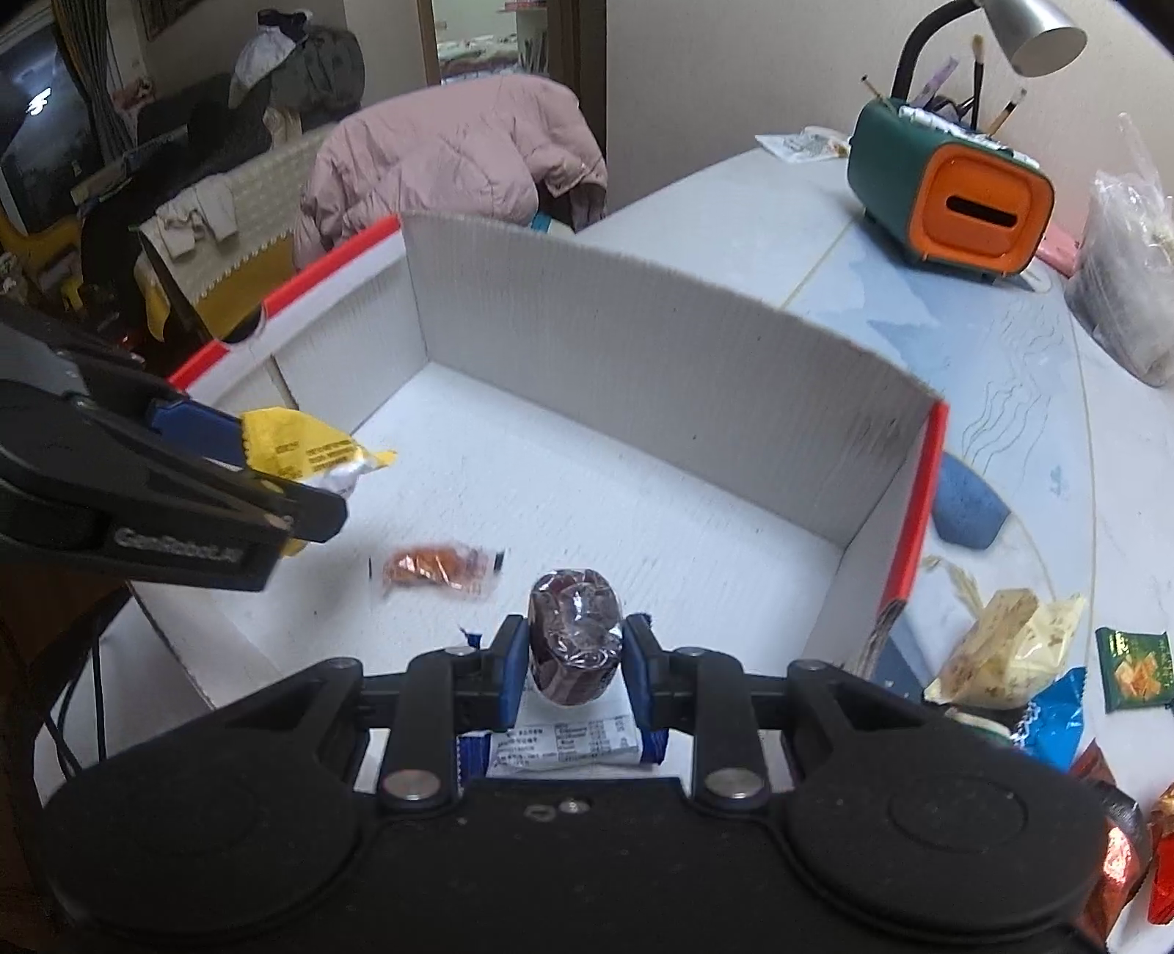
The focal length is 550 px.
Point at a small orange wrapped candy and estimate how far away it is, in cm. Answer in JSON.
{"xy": [437, 566], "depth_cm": 24.2}
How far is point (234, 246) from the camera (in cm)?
123.2
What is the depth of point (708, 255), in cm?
41.4
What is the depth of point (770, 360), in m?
0.206
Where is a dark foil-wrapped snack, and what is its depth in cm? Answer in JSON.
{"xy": [577, 635], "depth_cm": 13.7}
